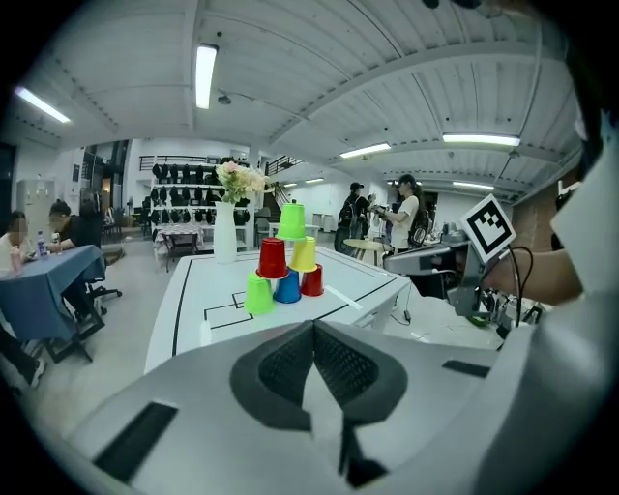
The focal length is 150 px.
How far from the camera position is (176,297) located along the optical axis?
0.280 meters

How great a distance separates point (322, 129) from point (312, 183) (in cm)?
282.2

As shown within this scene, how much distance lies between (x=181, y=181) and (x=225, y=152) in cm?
161.1

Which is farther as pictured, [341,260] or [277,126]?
[277,126]

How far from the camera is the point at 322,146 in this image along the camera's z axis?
11.255 feet

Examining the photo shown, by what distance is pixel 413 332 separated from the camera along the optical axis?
1199 mm

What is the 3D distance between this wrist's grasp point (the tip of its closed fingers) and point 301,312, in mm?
224

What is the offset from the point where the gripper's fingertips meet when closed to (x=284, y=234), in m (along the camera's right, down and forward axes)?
(-0.061, -0.085, 0.198)

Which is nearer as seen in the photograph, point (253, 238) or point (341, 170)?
point (253, 238)

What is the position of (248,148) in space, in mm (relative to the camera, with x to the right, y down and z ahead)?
(-1659, -2732, 3309)

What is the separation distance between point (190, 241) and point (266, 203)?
3.979 metres

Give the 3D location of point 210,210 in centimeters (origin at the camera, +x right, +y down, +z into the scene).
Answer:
(-201.6, -79.7, 258.5)

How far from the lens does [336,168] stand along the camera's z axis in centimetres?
458.1

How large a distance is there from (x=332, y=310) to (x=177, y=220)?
3.286 m

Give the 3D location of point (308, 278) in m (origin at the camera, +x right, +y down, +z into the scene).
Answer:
(-0.004, 0.077, 0.373)

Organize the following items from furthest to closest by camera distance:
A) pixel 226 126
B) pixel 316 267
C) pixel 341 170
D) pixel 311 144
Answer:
1. pixel 341 170
2. pixel 311 144
3. pixel 226 126
4. pixel 316 267

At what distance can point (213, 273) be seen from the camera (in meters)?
0.437

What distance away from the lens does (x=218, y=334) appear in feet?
0.711

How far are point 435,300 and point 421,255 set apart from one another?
252.2cm

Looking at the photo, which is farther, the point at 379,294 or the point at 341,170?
the point at 341,170

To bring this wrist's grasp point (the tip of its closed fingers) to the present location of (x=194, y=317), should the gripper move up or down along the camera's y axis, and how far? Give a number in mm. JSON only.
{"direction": "down", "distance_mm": 87}

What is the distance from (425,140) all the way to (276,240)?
383.4 cm

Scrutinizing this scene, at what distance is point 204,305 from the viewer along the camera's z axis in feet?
0.914

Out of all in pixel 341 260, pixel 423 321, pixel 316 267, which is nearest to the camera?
pixel 316 267

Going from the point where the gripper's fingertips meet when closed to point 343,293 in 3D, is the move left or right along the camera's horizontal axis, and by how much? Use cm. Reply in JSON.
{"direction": "right", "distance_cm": 9.3}

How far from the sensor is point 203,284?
36.1cm

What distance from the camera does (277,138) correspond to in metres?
2.907
